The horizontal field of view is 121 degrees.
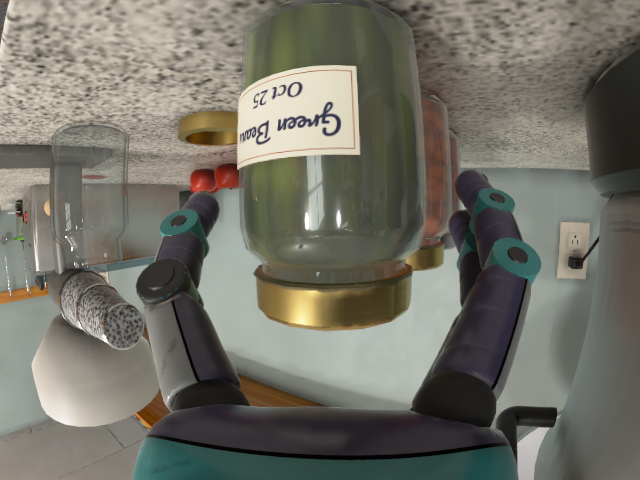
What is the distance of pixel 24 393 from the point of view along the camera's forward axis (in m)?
1.263

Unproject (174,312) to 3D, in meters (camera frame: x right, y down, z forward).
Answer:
(-0.037, 0.018, 0.069)

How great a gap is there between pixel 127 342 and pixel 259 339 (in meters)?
0.742

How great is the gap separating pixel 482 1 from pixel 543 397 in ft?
2.504

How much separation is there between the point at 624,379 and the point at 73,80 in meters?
0.345

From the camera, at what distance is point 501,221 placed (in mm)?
78

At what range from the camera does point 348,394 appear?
75.9cm

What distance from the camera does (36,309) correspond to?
4.816 feet

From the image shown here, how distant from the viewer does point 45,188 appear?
1.472ft

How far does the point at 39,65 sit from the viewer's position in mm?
90

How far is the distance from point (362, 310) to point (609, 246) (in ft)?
0.539

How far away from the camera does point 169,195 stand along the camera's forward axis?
74.5 cm

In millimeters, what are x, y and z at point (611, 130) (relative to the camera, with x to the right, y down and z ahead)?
(155, -58, 100)

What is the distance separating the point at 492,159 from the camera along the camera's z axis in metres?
0.434

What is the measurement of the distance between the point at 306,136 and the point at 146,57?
0.111m

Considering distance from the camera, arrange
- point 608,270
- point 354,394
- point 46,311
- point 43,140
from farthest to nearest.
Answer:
point 46,311
point 354,394
point 43,140
point 608,270

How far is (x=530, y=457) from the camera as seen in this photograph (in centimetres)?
26.7

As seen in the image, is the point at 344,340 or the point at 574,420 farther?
the point at 344,340

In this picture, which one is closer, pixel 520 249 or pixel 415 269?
pixel 520 249

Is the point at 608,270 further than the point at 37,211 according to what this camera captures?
No

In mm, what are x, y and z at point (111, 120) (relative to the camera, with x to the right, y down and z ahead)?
(-177, -101, 201)

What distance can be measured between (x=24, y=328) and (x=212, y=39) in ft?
8.268

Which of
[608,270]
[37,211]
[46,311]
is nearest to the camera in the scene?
[608,270]
